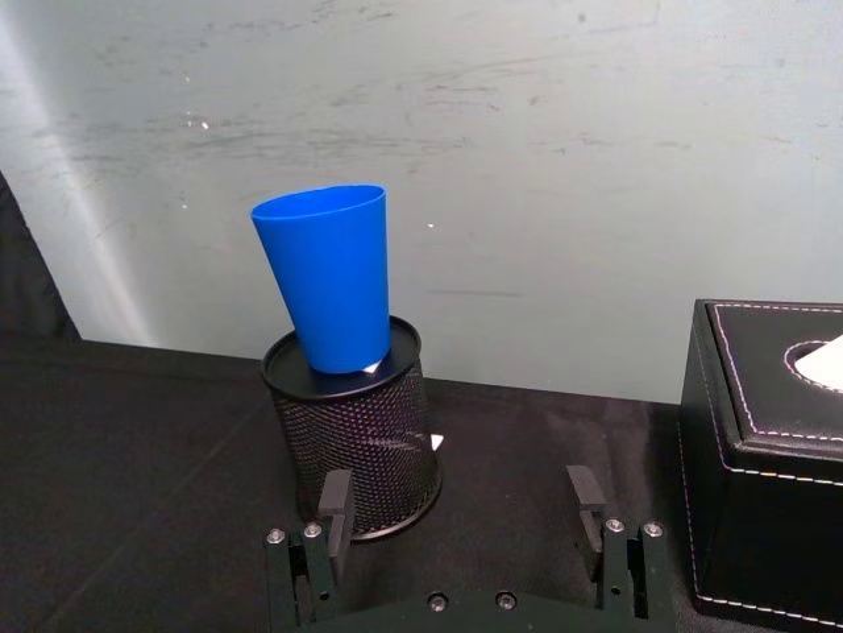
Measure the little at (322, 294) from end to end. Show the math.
Physical size ~ 9.6 cm
Edge pixels: (318, 188), (326, 374)
Apparent size = sqrt((326 - 318)**2 + (374 - 188)**2) = 186 px
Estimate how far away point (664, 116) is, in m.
0.505
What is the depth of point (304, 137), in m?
0.664
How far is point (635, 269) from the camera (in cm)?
58.4
